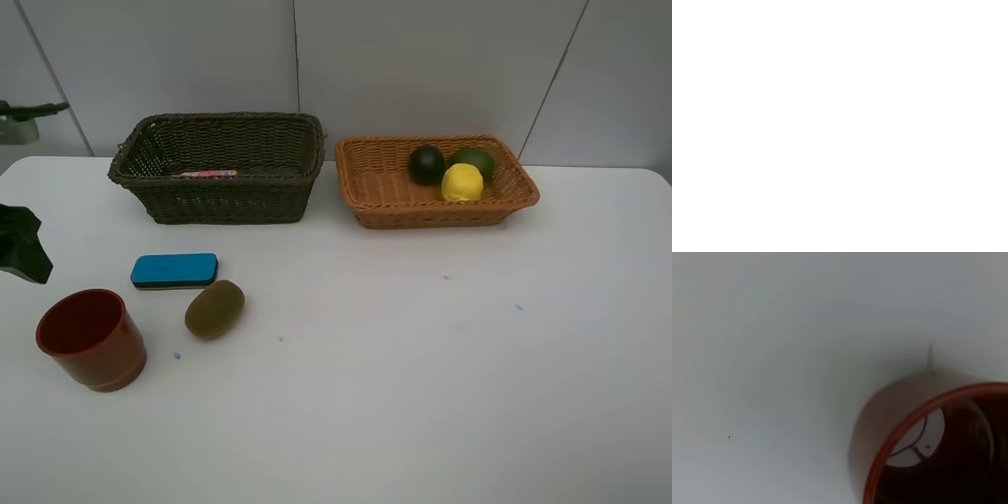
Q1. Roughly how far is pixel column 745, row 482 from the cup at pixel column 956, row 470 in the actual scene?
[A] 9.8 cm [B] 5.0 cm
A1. A

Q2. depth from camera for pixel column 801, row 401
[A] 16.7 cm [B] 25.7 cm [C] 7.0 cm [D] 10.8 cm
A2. B

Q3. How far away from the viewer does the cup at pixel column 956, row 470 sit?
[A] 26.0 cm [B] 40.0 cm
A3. A

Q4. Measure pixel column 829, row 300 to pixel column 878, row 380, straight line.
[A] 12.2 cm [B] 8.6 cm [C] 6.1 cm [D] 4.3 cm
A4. D

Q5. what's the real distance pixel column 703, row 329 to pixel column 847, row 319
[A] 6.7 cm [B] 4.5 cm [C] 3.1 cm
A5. A

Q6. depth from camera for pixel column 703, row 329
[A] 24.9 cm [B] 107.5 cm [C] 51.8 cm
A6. A

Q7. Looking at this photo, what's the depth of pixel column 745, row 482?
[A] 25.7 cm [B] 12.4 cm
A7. A

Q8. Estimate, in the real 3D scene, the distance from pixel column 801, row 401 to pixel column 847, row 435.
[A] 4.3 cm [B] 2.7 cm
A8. B

